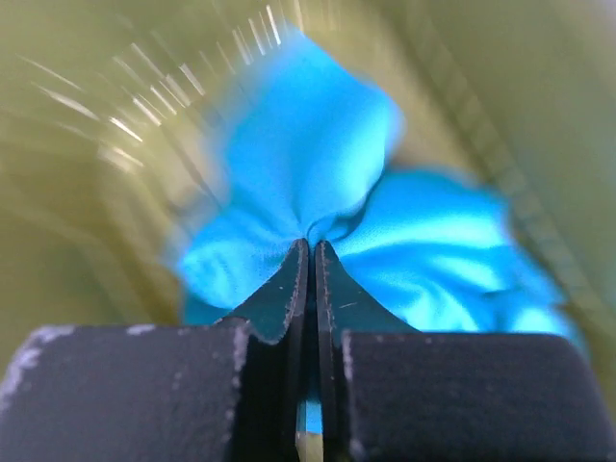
I'd like the distance from the camera to the surface at (x=428, y=219). Tell me briefly. -> Close to 23.0 centimeters.
The surface at (x=53, y=205) and the surface at (x=205, y=372): which is further from the camera? Tell me briefly. -> The surface at (x=53, y=205), it's more distant.
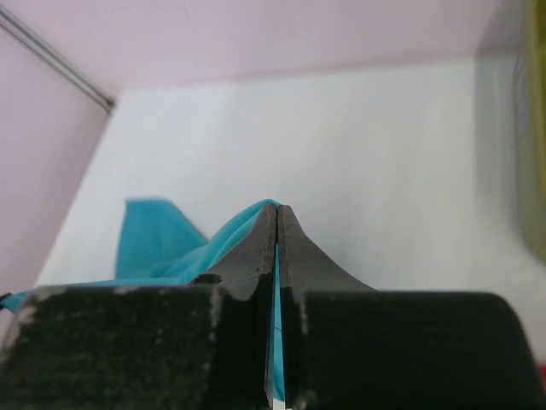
I'd like the distance from the camera to the surface at (x=119, y=40). Tell me briefly. -> Close to 59.6 centimeters.
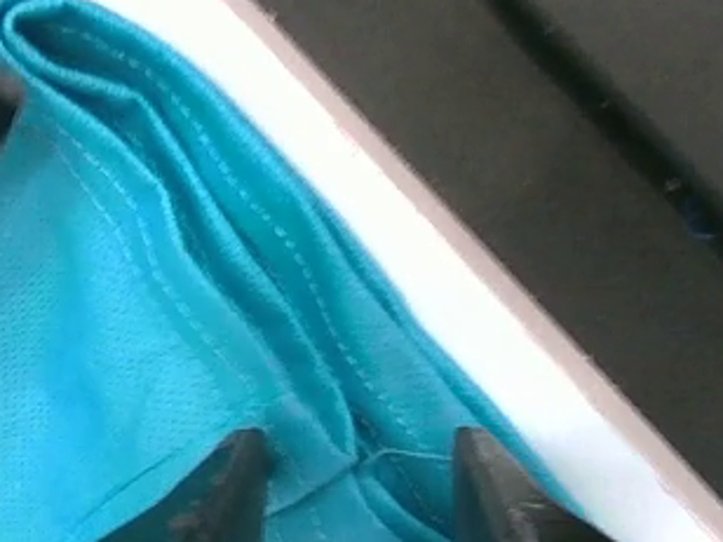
I'd like the distance from the camera to the surface at (x=517, y=144). Tell me briefly. -> Close to 15.0 centimeters.
